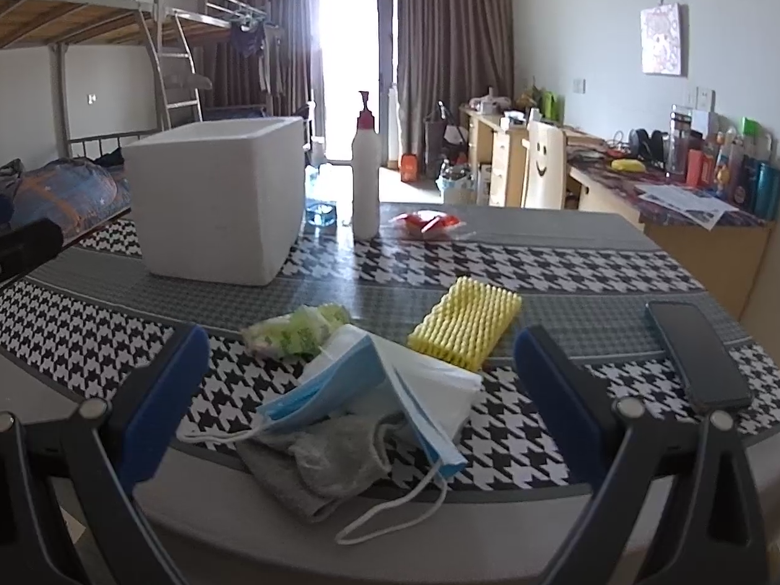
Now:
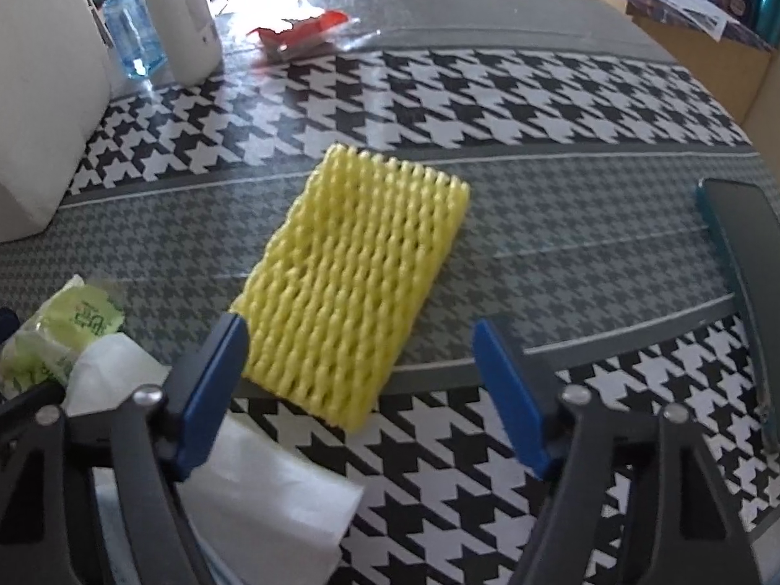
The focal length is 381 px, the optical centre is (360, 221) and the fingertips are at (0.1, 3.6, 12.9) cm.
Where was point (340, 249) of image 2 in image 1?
[466, 313]
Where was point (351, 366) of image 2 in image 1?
[473, 353]
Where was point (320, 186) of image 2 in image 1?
[457, 290]
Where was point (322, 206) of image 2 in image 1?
[458, 297]
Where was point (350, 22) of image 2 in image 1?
[459, 224]
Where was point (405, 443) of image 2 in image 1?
[494, 382]
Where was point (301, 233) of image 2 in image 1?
[449, 306]
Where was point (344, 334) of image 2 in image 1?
[471, 337]
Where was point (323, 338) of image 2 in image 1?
[461, 342]
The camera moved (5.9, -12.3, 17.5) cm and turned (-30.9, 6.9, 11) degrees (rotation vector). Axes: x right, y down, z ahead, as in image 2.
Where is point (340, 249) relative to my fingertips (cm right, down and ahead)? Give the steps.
Same point in image 1: (466, 313)
Lens distortion: small
Corrected for the turn = (466, 313) rotated by (30.9, -6.9, -11) degrees = (415, 85)
Shift in y = 85 - 249 = -164 px
Pixels from centre = 85 - 221 = -136 px
Depth = (focal length * move down - pixels from centre * move ahead) / shift = (381 * (-12.3) - (-136) * 17.5) / (-164) = (-4686.3 - (-2380)) / (-164) = -2306.3 / (-164) = 14.1 cm
Right of the camera = (x - centre x) * depth / focal length = (340 - 360) * 14.1 / 381 = -0.7 cm
Down from the camera = (y - centre y) * depth / focal length = (249 - 221) * 14.1 / 381 = 1.0 cm
Offset = (right, down, depth) - fingertips = (-0.7, 1.0, 14.1) - (0.1, 3.6, 12.9) = (-0.8, -2.6, 1.2) cm
Between the fingers? no
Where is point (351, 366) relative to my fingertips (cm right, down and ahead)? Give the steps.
Same point in image 1: (473, 353)
Lens distortion: small
Corrected for the turn = (473, 353) rotated by (30.9, -6.9, -11) degrees = (424, 123)
Shift in y = 123 - 366 = -243 px
Pixels from centre = 123 - 221 = -98 px
Depth = (focal length * move down - pixels from centre * move ahead) / shift = (381 * (-12.3) - (-98) * 17.5) / (-243) = (-4686.3 - (-1715)) / (-243) = -2971.3 / (-243) = 12.2 cm
Right of the camera ≈ -0.3 cm
Down from the camera ≈ 4.9 cm
Offset = (right, down, depth) - fingertips = (-0.3, 4.9, 12.2) - (0.1, 3.6, 12.9) = (-0.4, 1.3, -0.7) cm
Between the fingers? maybe
